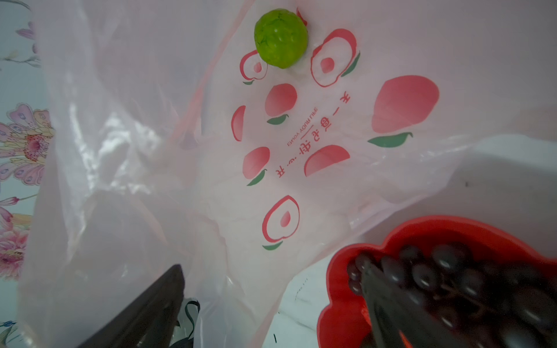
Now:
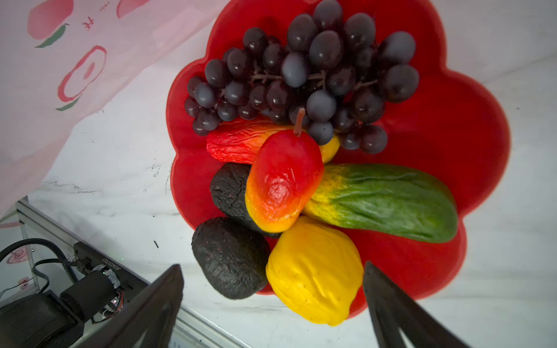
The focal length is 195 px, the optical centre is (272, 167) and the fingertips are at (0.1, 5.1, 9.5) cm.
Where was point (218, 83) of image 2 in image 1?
[401, 285]
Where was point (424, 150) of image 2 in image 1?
out of view
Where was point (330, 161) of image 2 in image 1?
out of view
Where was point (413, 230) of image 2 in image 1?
out of view
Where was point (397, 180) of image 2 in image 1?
out of view
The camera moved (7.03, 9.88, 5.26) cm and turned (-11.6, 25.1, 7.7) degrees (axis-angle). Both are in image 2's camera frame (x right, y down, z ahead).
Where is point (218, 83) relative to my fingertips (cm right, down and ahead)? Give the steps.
In image 1: (401, 285)
Lens distortion: small, but non-square pixels can throw off triangulation
Depth ≈ 14.3 cm
Right of the camera ≈ -3.9 cm
Down from the camera ≈ -5.8 cm
From the fingertips = (right, down, depth) - fingertips = (-3.9, -5.8, 14.3) - (0.1, 5.1, 9.5) = (-4.0, -10.9, 4.8) cm
Between the fingers? no
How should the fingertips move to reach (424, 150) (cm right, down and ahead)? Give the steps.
In image 1: out of view, so can't triangulate
Depth ≈ 14.5 cm
Right of the camera ≈ 11.4 cm
Down from the camera ≈ -1.1 cm
From the fingertips = (right, down, depth) - fingertips = (11.4, -1.1, 14.5) - (0.1, 5.1, 9.5) = (11.3, -6.2, 5.0) cm
Between the fingers? no
